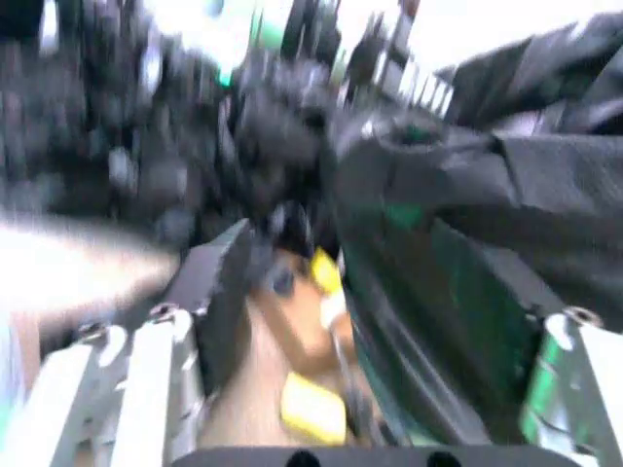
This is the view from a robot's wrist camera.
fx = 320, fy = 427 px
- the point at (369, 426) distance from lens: 22.0 in
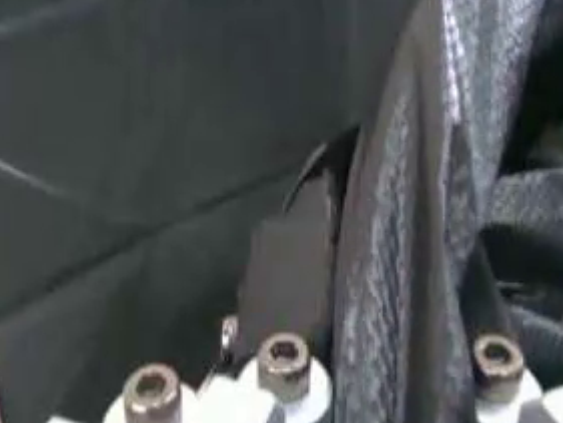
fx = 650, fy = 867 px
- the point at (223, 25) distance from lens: 13.4 in
